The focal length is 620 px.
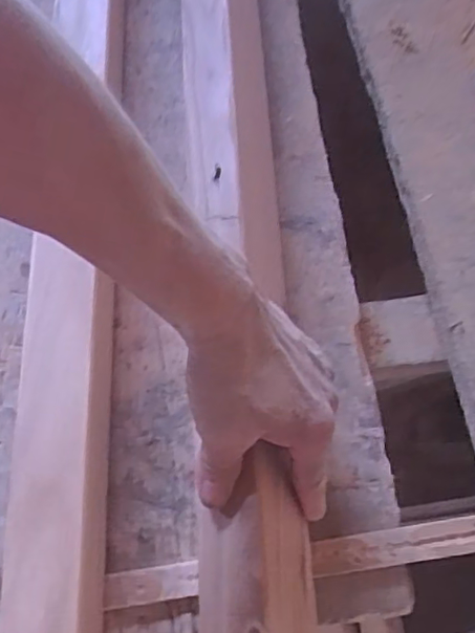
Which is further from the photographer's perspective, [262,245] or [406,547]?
[262,245]

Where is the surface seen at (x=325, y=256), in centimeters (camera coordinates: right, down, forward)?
(7.3, -5.0, 51.7)

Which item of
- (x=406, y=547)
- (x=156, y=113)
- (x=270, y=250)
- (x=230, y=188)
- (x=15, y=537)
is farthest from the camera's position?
(x=156, y=113)

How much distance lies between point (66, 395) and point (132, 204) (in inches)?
6.78

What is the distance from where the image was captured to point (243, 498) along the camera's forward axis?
36.8cm

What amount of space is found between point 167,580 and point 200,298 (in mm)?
208

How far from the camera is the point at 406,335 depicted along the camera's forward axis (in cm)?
53.1

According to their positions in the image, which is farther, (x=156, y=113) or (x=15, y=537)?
(x=156, y=113)

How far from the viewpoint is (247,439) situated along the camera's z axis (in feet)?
1.125

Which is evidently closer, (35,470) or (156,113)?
(35,470)

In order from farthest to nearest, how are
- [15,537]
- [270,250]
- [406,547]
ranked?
[270,250] > [406,547] > [15,537]

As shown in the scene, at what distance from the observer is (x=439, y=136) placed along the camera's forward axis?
564mm

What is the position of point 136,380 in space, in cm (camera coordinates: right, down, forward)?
(-7.7, 4.9, 47.6)

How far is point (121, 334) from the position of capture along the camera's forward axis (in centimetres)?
49.0

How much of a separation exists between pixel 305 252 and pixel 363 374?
11.2cm

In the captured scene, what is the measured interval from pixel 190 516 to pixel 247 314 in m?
0.178

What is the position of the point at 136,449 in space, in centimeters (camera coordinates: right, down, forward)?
(-7.3, 9.7, 45.7)

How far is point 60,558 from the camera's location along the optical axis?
0.366 metres

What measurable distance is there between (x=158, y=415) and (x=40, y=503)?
0.113 m

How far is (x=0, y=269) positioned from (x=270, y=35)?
35.2cm

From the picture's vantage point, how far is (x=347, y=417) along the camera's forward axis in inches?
18.15

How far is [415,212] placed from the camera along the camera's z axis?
0.540m

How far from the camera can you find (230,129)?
0.474 m
